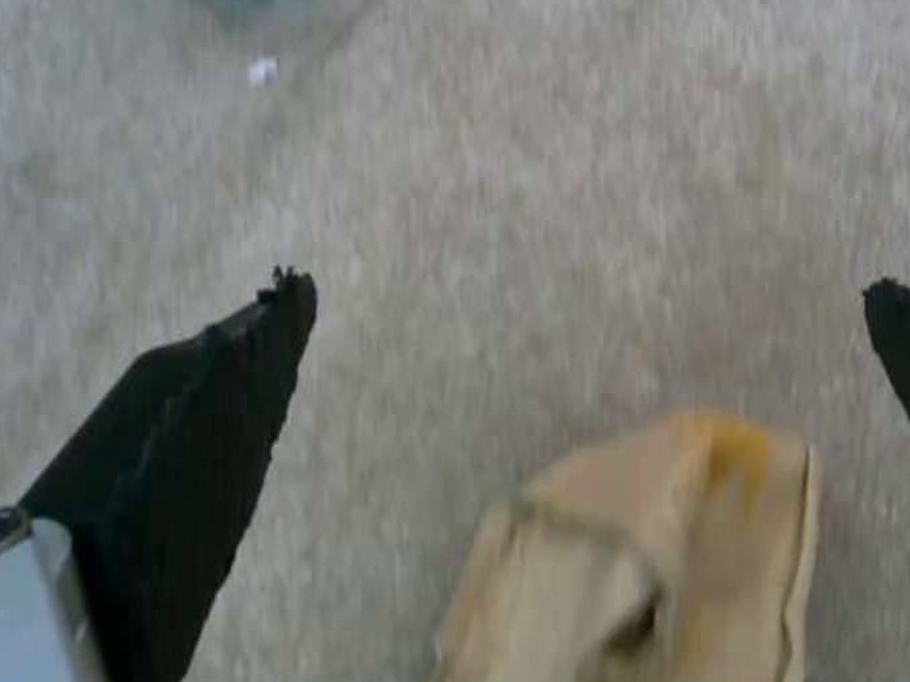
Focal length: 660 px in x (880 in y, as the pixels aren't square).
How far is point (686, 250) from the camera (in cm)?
21.4
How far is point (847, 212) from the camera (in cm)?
21.5
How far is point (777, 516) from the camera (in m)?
0.158
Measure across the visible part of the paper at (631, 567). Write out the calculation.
Real size ~ 9.0 cm
Edges: (463, 567), (813, 567)
Apparent size = 813 - 463 = 350 px
